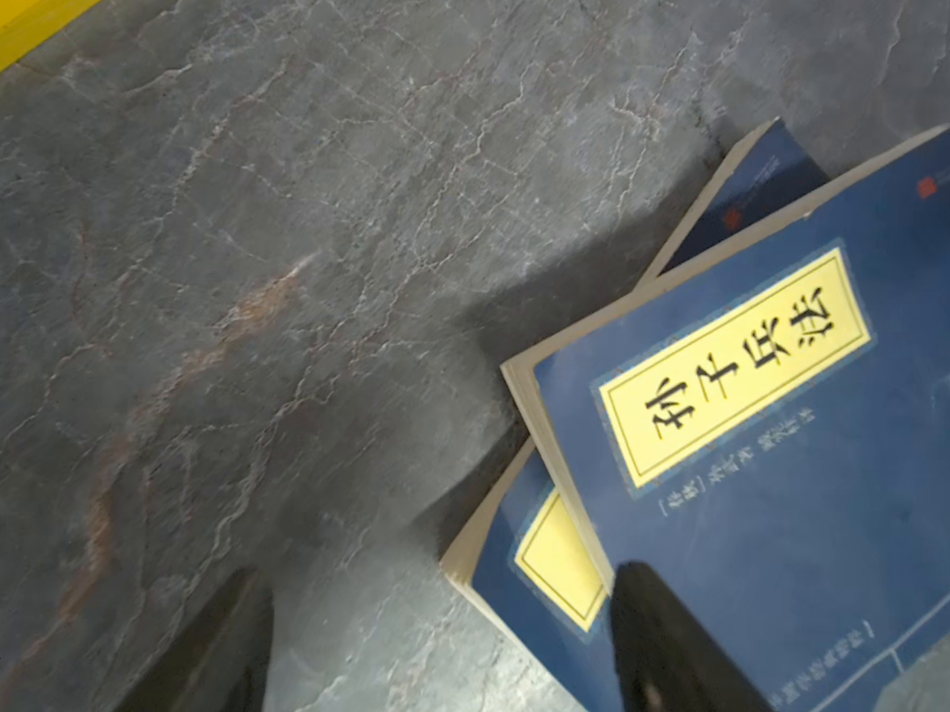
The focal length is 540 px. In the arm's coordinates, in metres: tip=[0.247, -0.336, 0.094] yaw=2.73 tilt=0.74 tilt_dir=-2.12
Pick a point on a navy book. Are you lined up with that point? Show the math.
Navy book: at (823, 428)
Where the gripper would land if lowered straight down: (397, 535)
Offset right in the picture ~ 0.128 m
Offset up in the picture ~ 0.030 m
Picture right, in the arm's axes = (cos(yaw), sin(yaw)) = (cos(2.73), sin(2.73)) = (-0.916, 0.400)
Picture up, in the arm's axes = (-sin(yaw), cos(yaw)) = (-0.400, -0.916)
Move = offset right * picture right + offset up * picture up = 0.128 * (-0.916, 0.400) + 0.030 * (-0.400, -0.916) = (-0.129, 0.024) m
Target = tip + move = (0.247, -0.336) + (-0.129, 0.024) = (0.118, -0.312) m
Length of the move = sqrt((-0.129)**2 + 0.024**2) = 0.131 m
Lined up (within 0.02 m)? 0.131 >= 0.02, so no
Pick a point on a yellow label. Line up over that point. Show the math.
Yellow label: at (715, 377)
Where the gripper would land if lowered straight down: (397, 535)
Offset right in the picture ~ 0.090 m
Offset up in the picture ~ 0.043 m
Picture right, in the arm's axes = (cos(yaw), sin(yaw)) = (cos(2.73), sin(2.73)) = (-0.916, 0.400)
Picture up, in the arm's axes = (-sin(yaw), cos(yaw)) = (-0.400, -0.916)
Move = offset right * picture right + offset up * picture up = 0.090 * (-0.916, 0.400) + 0.043 * (-0.400, -0.916) = (-0.100, -0.003) m
Target = tip + move = (0.247, -0.336) + (-0.100, -0.003) = (0.147, -0.339) m
Length of the move = sqrt((-0.100)**2 + (-0.003)**2) = 0.100 m
Lined up before the move (within 0.02 m)? 0.100 >= 0.02, so no
